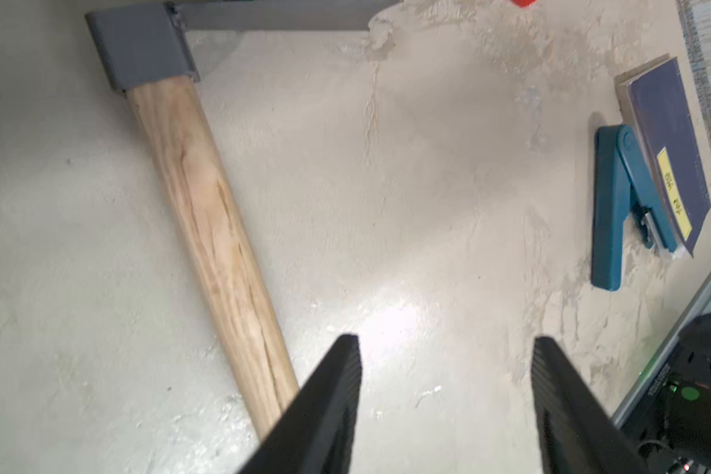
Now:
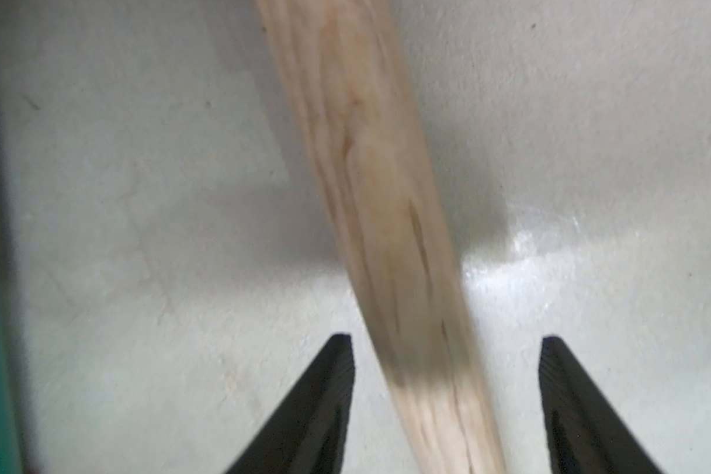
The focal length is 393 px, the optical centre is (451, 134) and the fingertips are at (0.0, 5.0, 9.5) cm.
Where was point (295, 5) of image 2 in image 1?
[156, 95]
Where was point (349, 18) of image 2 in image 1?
[183, 100]
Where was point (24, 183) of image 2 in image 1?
out of view
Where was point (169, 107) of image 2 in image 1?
[35, 167]
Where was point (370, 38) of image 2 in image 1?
[194, 108]
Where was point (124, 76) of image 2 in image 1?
[0, 149]
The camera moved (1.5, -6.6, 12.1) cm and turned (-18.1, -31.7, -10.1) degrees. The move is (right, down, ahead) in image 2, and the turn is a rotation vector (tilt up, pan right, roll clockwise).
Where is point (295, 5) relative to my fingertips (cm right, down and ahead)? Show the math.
In image 1: (156, 95)
Lens distortion: small
With the camera's turn undone = (156, 95) rotated by (18.1, 31.7, 10.1) degrees = (423, -48)
Disparity in x = 423 - 295 = 128 px
Pixels from centre = 423 - 451 = -28 px
Depth = (focal length × move right - pixels from centre × move ahead) / disparity = (393 × 1.5 - (-28) × 12.1) / 128 = (589.5 - (-338.8)) / 128 = 928.3 / 128 = 7.3 cm
Right of the camera ≈ -2.9 cm
Down from the camera ≈ -2.2 cm
From the fingertips = (right, down, depth) - fingertips = (-2.9, -2.2, 7.3) - (0.0, 5.0, 9.5) = (-2.9, -7.2, -2.2) cm
Between the fingers? no
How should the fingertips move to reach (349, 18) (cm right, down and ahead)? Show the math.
In image 1: (183, 100)
Lens distortion: small
With the camera's turn undone = (183, 100) rotated by (18.1, 31.7, 10.1) degrees = (443, -42)
Disparity in x = 443 - 349 = 94 px
Pixels from centre = 443 - 451 = -8 px
Depth = (focal length × move right - pixels from centre × move ahead) / disparity = (393 × 1.5 - (-8) × 12.1) / 94 = (589.5 - (-96.8)) / 94 = 686.3 / 94 = 7.3 cm
Right of the camera ≈ -1.9 cm
Down from the camera ≈ -2.0 cm
From the fingertips = (right, down, depth) - fingertips = (-1.9, -2.0, 7.3) - (0.0, 5.0, 9.5) = (-1.9, -7.0, -2.2) cm
Between the fingers? no
